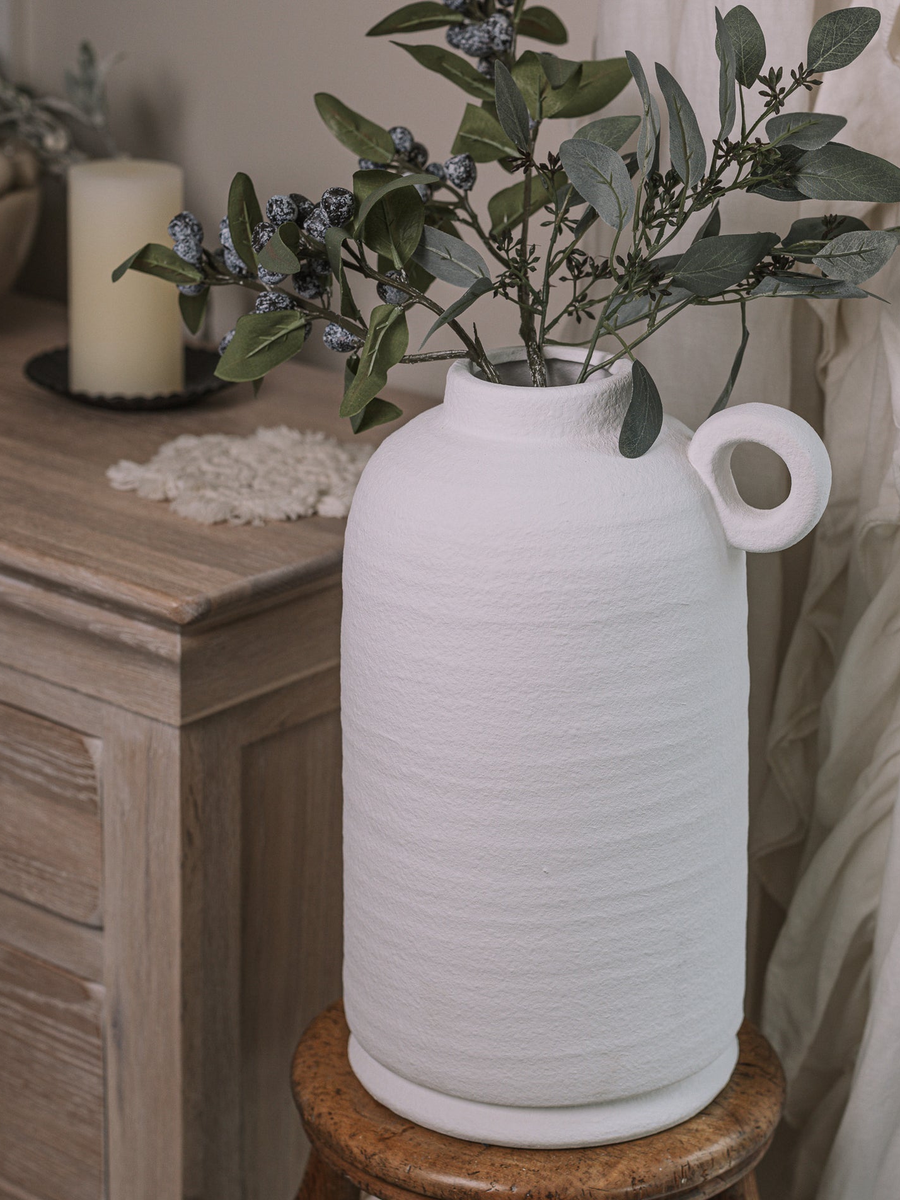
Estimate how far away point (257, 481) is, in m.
1.04
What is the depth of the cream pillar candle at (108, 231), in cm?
117.9
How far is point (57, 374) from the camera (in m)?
1.23
